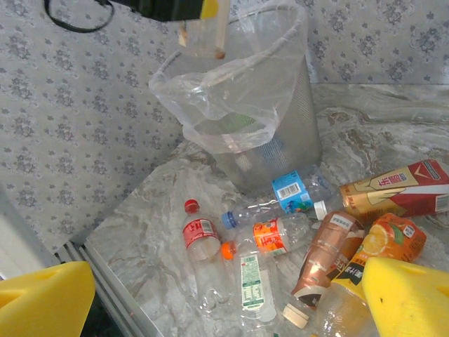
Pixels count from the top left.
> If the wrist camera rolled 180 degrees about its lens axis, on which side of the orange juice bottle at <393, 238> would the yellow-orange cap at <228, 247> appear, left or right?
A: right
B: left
A
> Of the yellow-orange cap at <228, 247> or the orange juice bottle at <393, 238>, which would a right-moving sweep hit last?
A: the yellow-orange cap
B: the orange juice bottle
B
